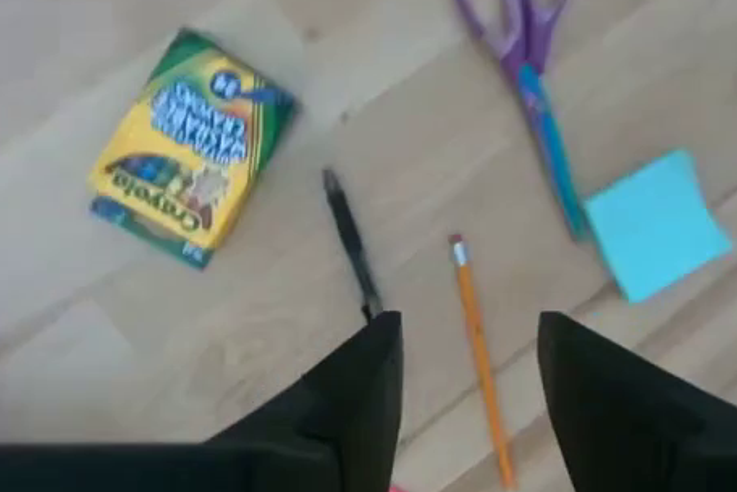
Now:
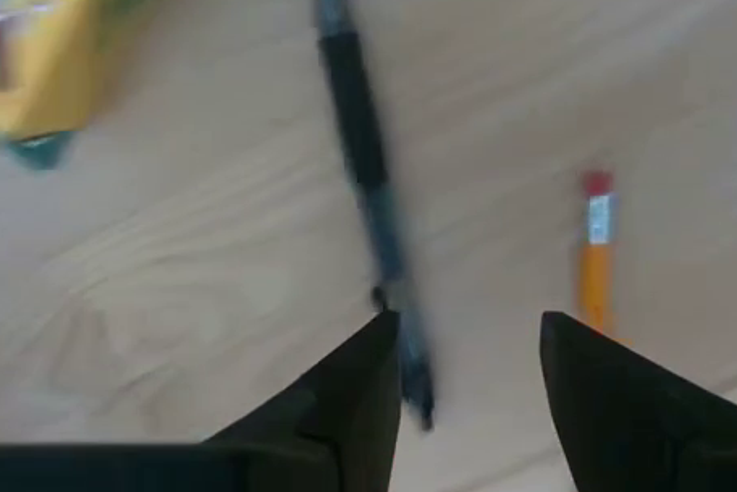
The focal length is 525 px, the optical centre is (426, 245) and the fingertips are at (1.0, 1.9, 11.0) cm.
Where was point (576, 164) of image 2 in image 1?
[443, 232]
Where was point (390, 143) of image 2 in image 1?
[362, 233]
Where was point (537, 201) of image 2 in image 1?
[431, 251]
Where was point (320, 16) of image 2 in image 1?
[327, 186]
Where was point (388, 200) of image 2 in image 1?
[363, 258]
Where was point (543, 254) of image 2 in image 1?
[439, 275]
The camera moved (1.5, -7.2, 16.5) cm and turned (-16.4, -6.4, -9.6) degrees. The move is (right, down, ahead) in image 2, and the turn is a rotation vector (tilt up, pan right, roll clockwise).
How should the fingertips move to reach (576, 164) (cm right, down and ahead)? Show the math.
Same point in image 1: (443, 232)
Lens distortion: small
Corrected for the turn = (443, 232) rotated by (16.4, 6.4, 9.6) degrees = (520, 84)
Disparity in y = 84 - 164 = -80 px
Pixels from centre = 84 - 245 = -161 px
Depth = (focal length · move down - pixels from centre · move ahead) / disparity = (525 · (-7.2) - (-161) · 16.5) / (-80) = (-3780 - (-2656.5)) / (-80) = -1123.5 / (-80) = 14.0 cm
Right of the camera = (x - centre x) · depth / focal length = (576 - 426) · 14.0 / 525 = 4.0 cm
Down from the camera = (y - centre y) · depth / focal length = (164 - 245) · 14.0 / 525 = -2.2 cm
From the fingertips = (right, down, depth) - fingertips = (4.0, -2.2, 14.0) - (1.0, 1.9, 11.0) = (3.0, -4.1, 3.0) cm
Would closing now pinch that exact spot? no
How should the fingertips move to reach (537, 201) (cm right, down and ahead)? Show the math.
Same point in image 1: (431, 251)
Lens distortion: small
Corrected for the turn = (431, 251) rotated by (16.4, 6.4, 9.6) degrees = (503, 103)
Disparity in y = 103 - 201 = -98 px
Pixels from centre = 103 - 245 = -142 px
Depth = (focal length · move down - pixels from centre · move ahead) / disparity = (525 · (-7.2) - (-142) · 16.5) / (-98) = (-3780 - (-2343)) / (-98) = -1437 / (-98) = 14.7 cm
Right of the camera = (x - centre x) · depth / focal length = (537 - 426) · 14.7 / 525 = 3.1 cm
Down from the camera = (y - centre y) · depth / focal length = (201 - 245) · 14.7 / 525 = -1.2 cm
From the fingertips = (right, down, depth) - fingertips = (3.1, -1.2, 14.7) - (1.0, 1.9, 11.0) = (2.1, -3.1, 3.7) cm
Would closing now pinch that exact spot? no
